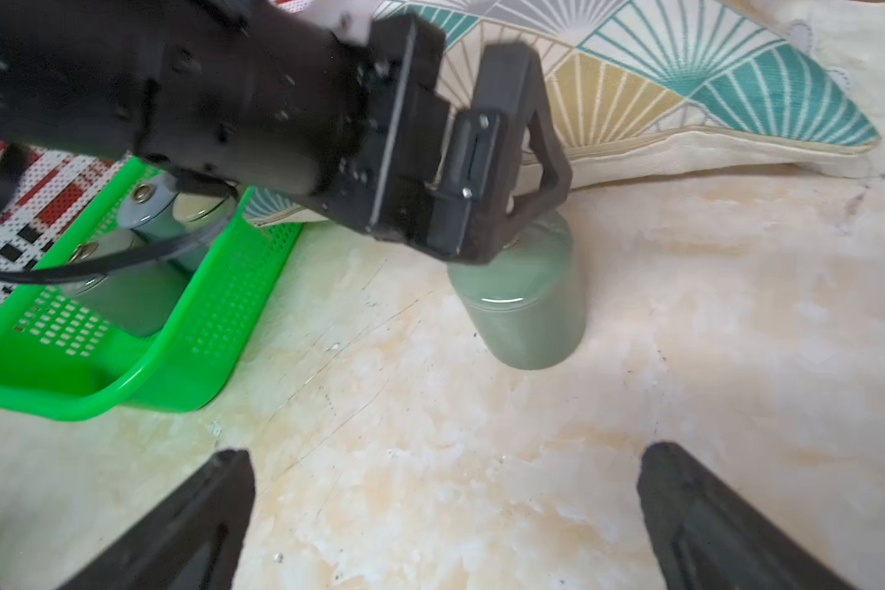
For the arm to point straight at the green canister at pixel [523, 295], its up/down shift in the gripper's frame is 1.7 in down.
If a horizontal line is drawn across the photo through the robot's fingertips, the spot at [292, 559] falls below it.
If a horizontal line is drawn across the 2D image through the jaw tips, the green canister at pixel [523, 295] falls above it.
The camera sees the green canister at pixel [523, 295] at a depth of 9.2 in.
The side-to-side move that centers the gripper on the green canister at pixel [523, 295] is 1.8 in right.
